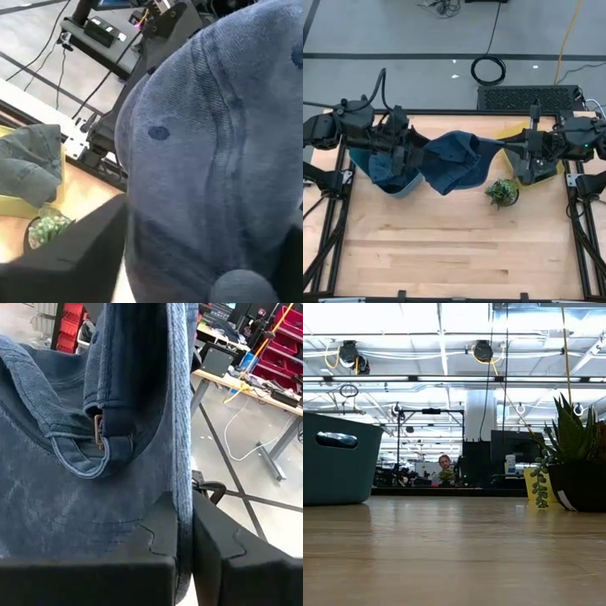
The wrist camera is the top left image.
- pre-approach fingertip alignment for the crown located at (225,144) (m; use signs: + is right and down): 0.01, -0.03
